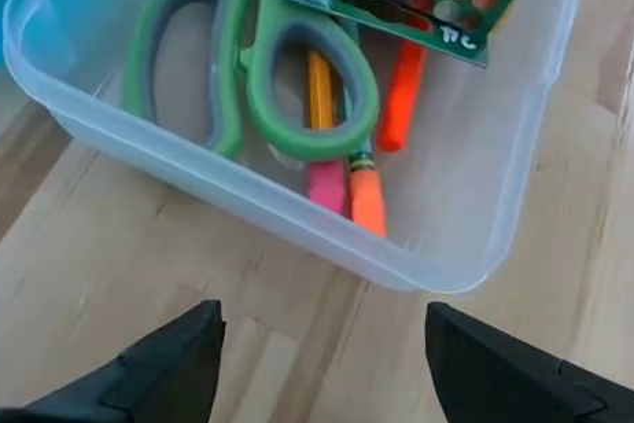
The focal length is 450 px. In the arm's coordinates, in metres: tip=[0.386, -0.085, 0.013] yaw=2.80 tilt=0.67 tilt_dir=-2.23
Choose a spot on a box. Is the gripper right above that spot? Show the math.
Box: pixel (426, 276)
Going straight down, the gripper lands at: (305, 334)
Gap right in the image: about 0.023 m
Gap up in the image: about 0.012 m
Image right, in the arm's axes = (cos(yaw), sin(yaw)) = (cos(2.80), sin(2.80)) = (-0.942, 0.335)
Image up, in the arm's axes = (-sin(yaw), cos(yaw)) = (-0.335, -0.942)
Move = gap right * image right + gap up * image up = 0.023 * (-0.942, 0.335) + 0.012 * (-0.335, -0.942) = (-0.026, -0.004) m
Target = tip + move = (0.386, -0.085) + (-0.026, -0.004) = (0.360, -0.089) m
Length of the move = sqrt((-0.026)^2 + (-0.004)^2) = 0.026 m
Lined up (within 0.02 m)? 0.026 >= 0.02, so no
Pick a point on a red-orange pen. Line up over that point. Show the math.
Red-orange pen: pixel (401, 85)
Going straight down, the gripper lands at: (305, 334)
Gap right in the image: about 0.031 m
Gap up in the image: about 0.083 m
Image right, in the arm's axes = (cos(yaw), sin(yaw)) = (cos(2.80), sin(2.80)) = (-0.942, 0.335)
Image up, in the arm's axes = (-sin(yaw), cos(yaw)) = (-0.335, -0.942)
Move = gap right * image right + gap up * image up = 0.031 * (-0.942, 0.335) + 0.083 * (-0.335, -0.942) = (-0.057, -0.068) m
Target = tip + move = (0.386, -0.085) + (-0.057, -0.068) = (0.329, -0.153) m
Length of the move = sqrt((-0.057)^2 + (-0.068)^2) = 0.089 m
Lined up before the move (within 0.02 m)? 0.089 >= 0.02, so no
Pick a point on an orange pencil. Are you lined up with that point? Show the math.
Orange pencil: pixel (321, 98)
Going straight down, the gripper lands at: (305, 334)
Gap right in the image: about 0.003 m
Gap up in the image: about 0.073 m
Image right, in the arm's axes = (cos(yaw), sin(yaw)) = (cos(2.80), sin(2.80)) = (-0.942, 0.335)
Image up, in the arm's axes = (-sin(yaw), cos(yaw)) = (-0.335, -0.942)
Move = gap right * image right + gap up * image up = 0.003 * (-0.942, 0.335) + 0.073 * (-0.335, -0.942) = (-0.027, -0.068) m
Target = tip + move = (0.386, -0.085) + (-0.027, -0.068) = (0.359, -0.153) m
Length of the move = sqrt((-0.027)^2 + (-0.068)^2) = 0.073 m
Lined up (within 0.02 m)? 0.073 >= 0.02, so no
